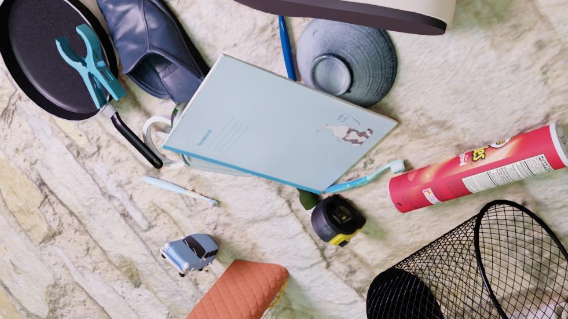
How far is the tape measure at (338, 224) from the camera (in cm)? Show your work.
Edges: (318, 203), (352, 237)
Real size across the line of sight ≈ 7.0 cm
Size in the image = √((352 − 318)² + (237 − 203)²) = 48 px
Focal length ≈ 530 px
Distance = focal length × real size ÷ size in the image = 530 × 7.0 ÷ 48 = 77.3 cm
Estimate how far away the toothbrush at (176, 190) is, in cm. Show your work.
Edges: (143, 177), (218, 205)
Real size across the line of sight ≈ 14.1 cm
Size in the image = √((218 − 143)² + (205 − 177)²) = 80 px
Distance = focal length × real size ÷ size in the image = 530 × 14.1 ÷ 80 = 93.4 cm
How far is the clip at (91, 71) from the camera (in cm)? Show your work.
Edges: (75, 27), (119, 100)
Real size across the line of sight ≈ 12.8 cm
Size in the image = √((119 − 75)² + (100 − 27)²) = 85 px
Distance = focal length × real size ÷ size in the image = 530 × 12.8 ÷ 85 = 79.8 cm
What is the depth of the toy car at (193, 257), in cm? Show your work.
Edges: (163, 257), (214, 240)
Real size across the line of sight ≈ 9.3 cm
Size in the image = √((214 − 163)² + (257 − 240)²) = 54 px
Distance = focal length × real size ÷ size in the image = 530 × 9.3 ÷ 54 = 91.3 cm
